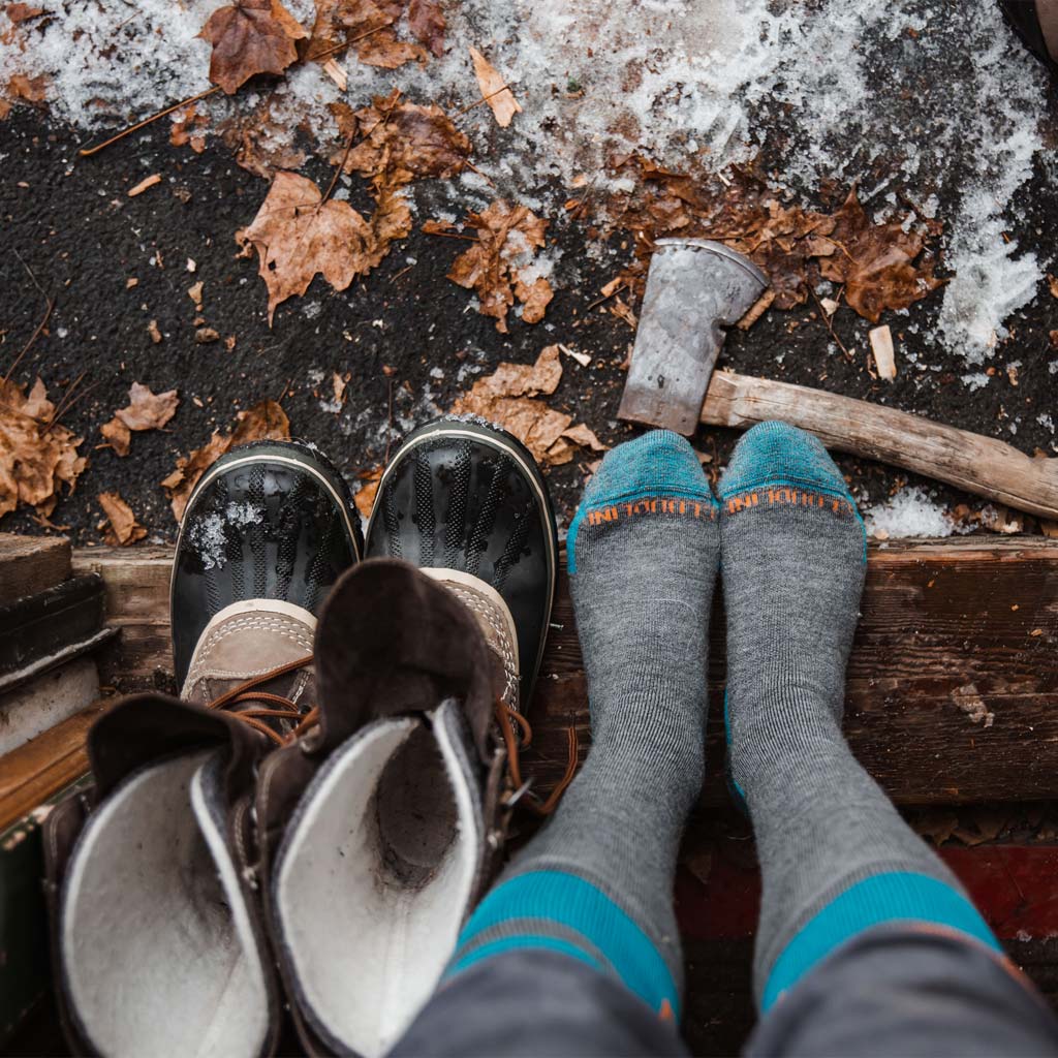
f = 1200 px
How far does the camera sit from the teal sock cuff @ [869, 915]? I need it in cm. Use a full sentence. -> The teal sock cuff @ [869, 915] lies at roughly 54.4 centimetres from the camera.
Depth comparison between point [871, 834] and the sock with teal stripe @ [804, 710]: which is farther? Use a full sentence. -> Comparing how far point [871, 834] and the sock with teal stripe @ [804, 710] are from the camera, the farther is the sock with teal stripe @ [804, 710].
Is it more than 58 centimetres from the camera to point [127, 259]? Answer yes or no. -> Yes
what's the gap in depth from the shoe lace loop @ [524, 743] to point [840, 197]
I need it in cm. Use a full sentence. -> In this image, point [840, 197] is behind the shoe lace loop @ [524, 743] by roughly 19.2 centimetres.
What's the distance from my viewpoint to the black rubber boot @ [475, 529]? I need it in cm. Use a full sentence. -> Measured from the camera, the black rubber boot @ [475, 529] is 81.7 centimetres away.
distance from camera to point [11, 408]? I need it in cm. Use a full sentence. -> From where the picture was taken, point [11, 408] is about 90.5 centimetres away.
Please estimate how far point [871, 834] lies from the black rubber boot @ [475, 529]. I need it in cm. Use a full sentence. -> The vector from point [871, 834] to the black rubber boot @ [475, 529] has a length of 33.9 centimetres.
